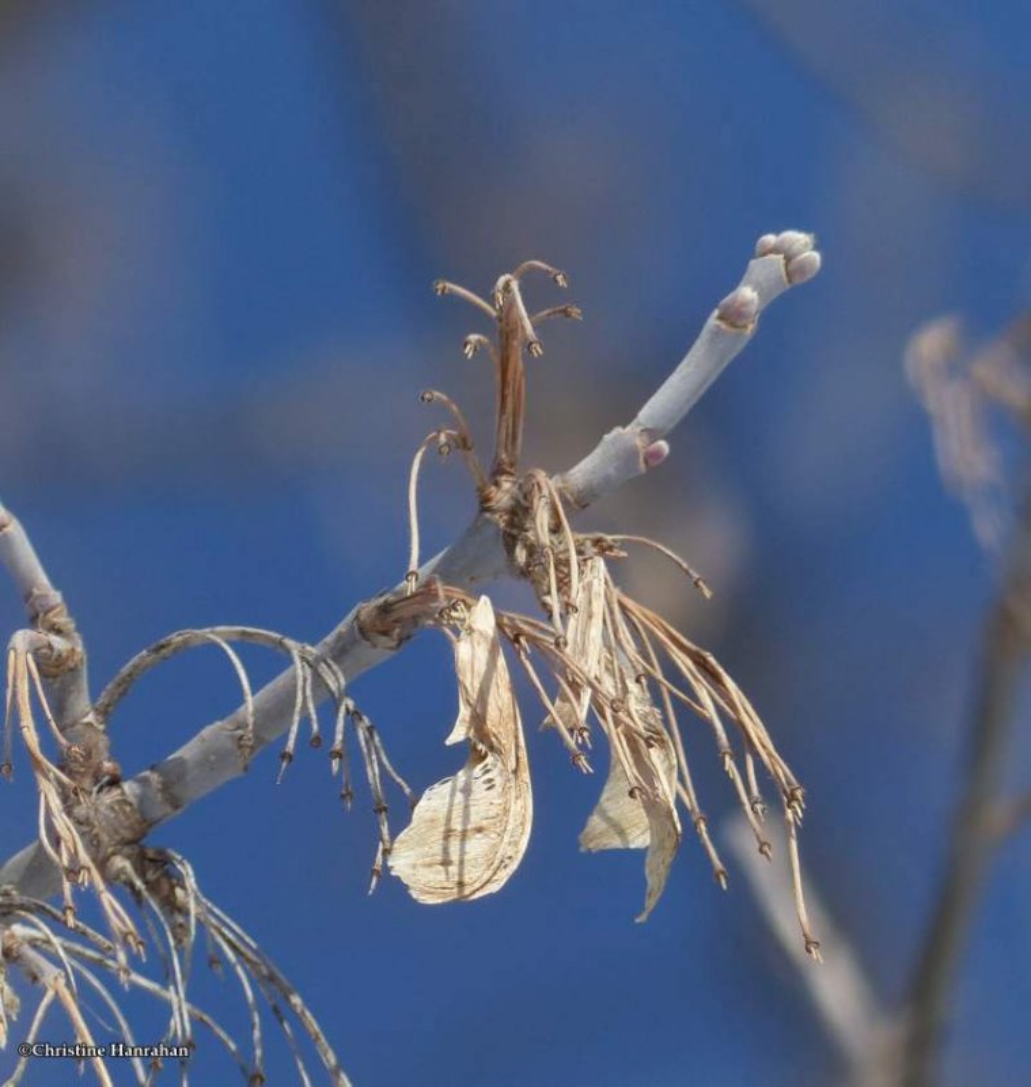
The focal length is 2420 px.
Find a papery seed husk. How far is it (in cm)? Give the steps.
Location: (481, 792)
Edge pixels: (454, 901), (489, 602)
Span in the image = √((489 - 454)² + (901 - 602)²) = 301 px
Actual span ≈ 3.5 cm
Depth = focal length · actual span / span in the image = 2420 · 3.5 / 301 = 28.1 cm
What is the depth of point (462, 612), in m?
0.29
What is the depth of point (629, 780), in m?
0.29
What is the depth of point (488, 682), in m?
0.29
